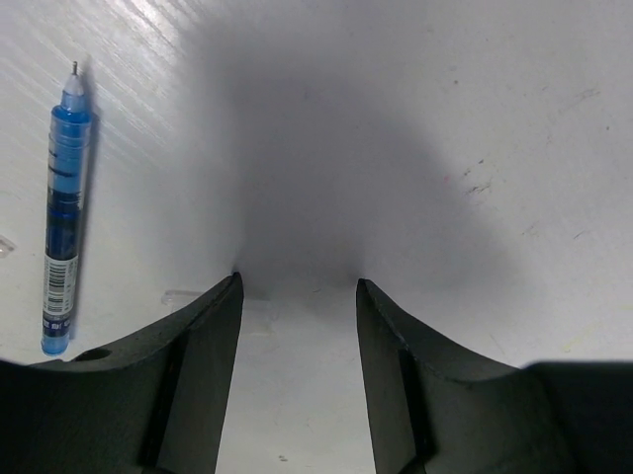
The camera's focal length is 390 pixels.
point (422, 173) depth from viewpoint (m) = 0.13
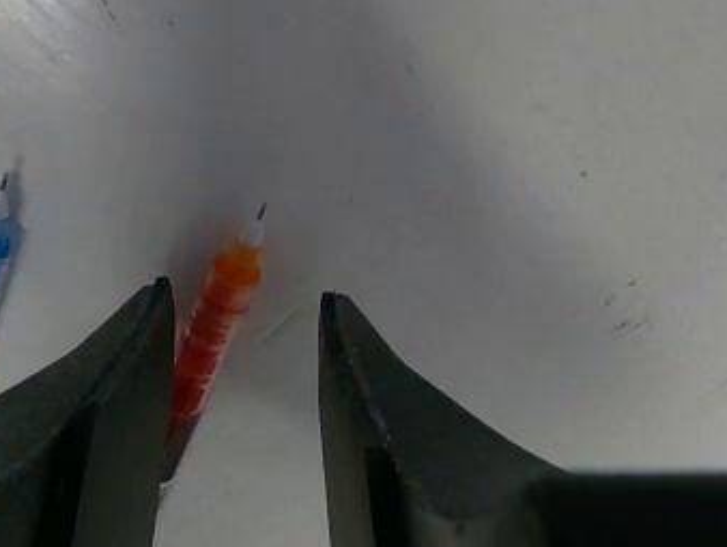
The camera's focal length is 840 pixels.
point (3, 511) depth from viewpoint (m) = 0.06
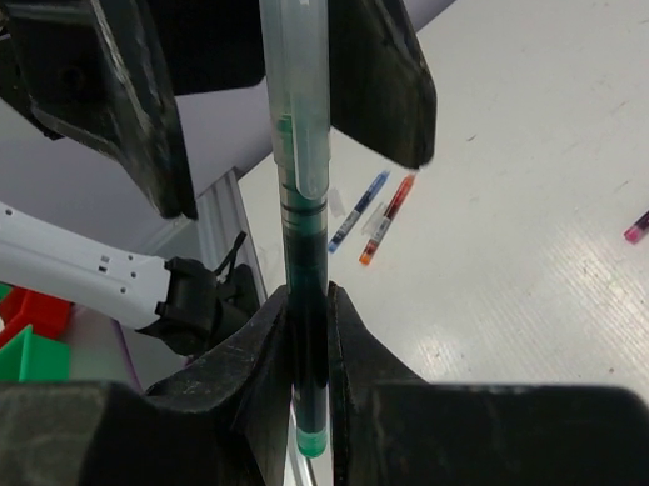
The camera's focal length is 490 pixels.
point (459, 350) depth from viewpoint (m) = 0.45
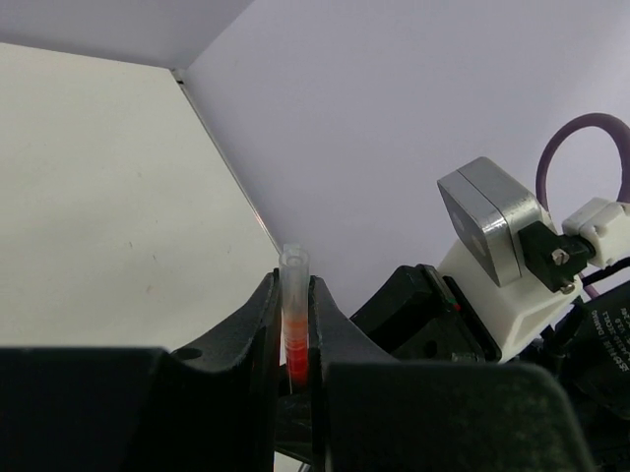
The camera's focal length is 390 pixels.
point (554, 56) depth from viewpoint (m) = 0.57
